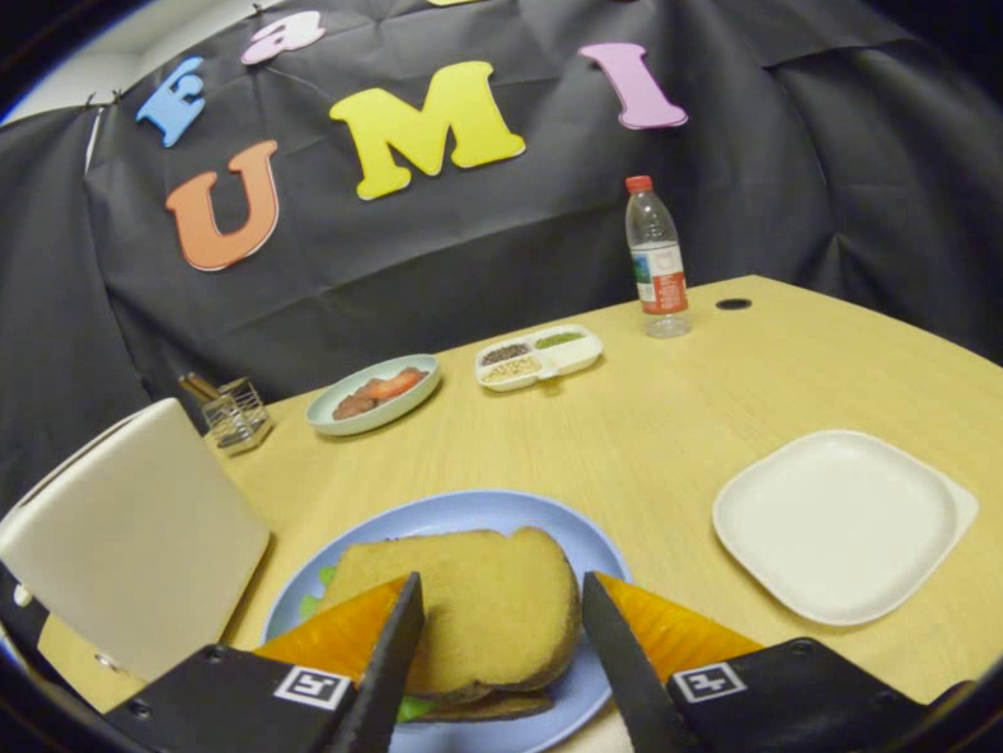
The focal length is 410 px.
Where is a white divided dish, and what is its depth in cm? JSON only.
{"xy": [539, 355], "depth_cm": 53.0}
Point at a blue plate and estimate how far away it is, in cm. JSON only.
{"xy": [501, 514], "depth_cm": 24.9}
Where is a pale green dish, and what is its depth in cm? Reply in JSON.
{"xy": [374, 393], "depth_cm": 55.9}
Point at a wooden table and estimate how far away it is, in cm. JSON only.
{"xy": [654, 428], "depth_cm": 31.6}
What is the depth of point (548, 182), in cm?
72.2
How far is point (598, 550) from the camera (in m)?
0.188
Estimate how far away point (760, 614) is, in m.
0.129
